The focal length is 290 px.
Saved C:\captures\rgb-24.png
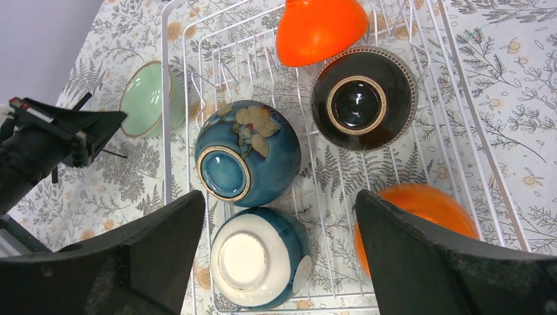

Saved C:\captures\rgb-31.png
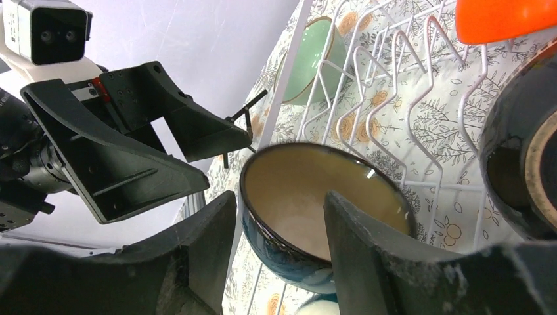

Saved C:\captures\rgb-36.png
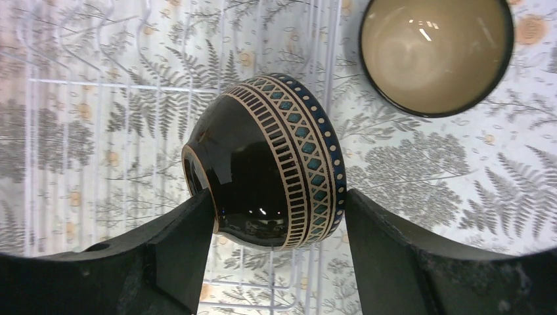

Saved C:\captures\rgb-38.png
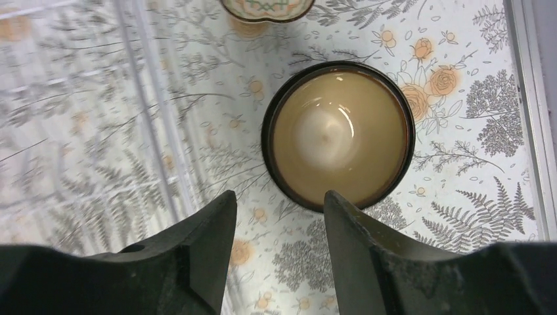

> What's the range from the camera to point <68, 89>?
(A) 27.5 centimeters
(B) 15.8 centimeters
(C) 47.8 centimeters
A
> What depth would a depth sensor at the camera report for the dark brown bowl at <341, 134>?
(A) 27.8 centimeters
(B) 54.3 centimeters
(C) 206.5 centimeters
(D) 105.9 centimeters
A
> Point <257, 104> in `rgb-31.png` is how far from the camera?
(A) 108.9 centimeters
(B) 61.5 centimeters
B
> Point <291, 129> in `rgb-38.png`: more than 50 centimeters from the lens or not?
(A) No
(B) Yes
A
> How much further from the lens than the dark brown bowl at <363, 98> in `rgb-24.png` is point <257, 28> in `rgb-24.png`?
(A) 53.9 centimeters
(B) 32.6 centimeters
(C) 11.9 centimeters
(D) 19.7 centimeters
D
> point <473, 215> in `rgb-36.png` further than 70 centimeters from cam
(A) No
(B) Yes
A
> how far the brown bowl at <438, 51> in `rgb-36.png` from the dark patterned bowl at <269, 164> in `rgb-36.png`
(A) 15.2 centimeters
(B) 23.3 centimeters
B
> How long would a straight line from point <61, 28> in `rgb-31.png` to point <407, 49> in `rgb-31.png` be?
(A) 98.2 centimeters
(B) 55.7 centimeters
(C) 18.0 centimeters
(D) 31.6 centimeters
D
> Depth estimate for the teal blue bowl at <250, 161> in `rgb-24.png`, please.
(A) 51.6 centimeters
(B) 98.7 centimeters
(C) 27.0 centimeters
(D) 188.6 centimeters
C
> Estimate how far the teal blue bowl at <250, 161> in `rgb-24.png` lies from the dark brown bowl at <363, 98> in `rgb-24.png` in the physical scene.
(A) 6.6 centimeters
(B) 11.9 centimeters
B
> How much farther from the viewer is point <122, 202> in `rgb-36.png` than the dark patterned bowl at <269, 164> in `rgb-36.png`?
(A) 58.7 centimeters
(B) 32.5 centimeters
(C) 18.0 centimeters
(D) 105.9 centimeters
C
